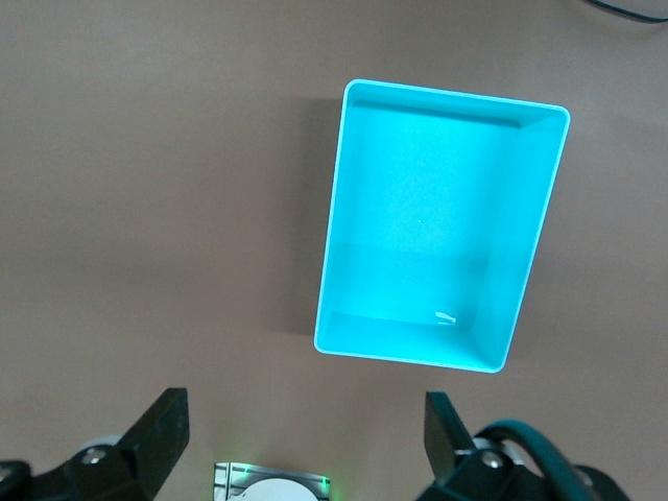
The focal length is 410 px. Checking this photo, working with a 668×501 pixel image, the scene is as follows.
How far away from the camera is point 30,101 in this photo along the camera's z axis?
527 millimetres

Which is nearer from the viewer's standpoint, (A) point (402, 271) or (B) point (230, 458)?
(A) point (402, 271)

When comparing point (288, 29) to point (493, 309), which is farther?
point (493, 309)

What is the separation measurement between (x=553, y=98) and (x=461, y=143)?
0.126 m

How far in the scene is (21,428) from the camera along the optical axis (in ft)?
2.200

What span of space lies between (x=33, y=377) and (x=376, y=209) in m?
0.607

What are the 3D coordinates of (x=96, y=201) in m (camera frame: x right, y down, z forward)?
(-0.337, -0.070, 0.562)

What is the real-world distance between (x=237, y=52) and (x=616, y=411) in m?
0.773

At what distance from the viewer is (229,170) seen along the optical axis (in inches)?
21.49

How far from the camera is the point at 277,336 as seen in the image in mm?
613

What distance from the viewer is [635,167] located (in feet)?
1.750

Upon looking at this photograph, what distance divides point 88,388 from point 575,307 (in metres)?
0.768

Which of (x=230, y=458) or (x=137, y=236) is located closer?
(x=137, y=236)

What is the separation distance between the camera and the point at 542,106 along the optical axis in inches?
16.57

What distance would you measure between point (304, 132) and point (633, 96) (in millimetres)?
422

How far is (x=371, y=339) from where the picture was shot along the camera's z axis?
0.541m

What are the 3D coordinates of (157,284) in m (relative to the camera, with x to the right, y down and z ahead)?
(-0.265, 0.048, 0.594)

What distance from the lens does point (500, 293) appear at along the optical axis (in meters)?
0.526

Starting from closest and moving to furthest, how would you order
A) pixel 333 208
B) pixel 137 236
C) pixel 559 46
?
1. pixel 333 208
2. pixel 559 46
3. pixel 137 236

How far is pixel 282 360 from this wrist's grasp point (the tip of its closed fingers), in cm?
47.8

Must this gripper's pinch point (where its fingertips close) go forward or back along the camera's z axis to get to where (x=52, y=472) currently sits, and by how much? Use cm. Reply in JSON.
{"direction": "back", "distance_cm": 5.7}

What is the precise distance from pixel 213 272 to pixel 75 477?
1.651 ft

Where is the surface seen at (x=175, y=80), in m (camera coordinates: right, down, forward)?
(-0.207, -0.220, 0.516)

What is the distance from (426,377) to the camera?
0.626 meters

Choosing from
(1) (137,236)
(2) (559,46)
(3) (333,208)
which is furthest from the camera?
(1) (137,236)

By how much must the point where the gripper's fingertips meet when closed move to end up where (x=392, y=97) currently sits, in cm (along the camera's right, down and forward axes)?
(7.8, -24.4, 31.7)

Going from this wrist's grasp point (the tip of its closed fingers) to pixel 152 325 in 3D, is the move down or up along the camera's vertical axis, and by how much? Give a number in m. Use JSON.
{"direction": "down", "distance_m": 0.051}
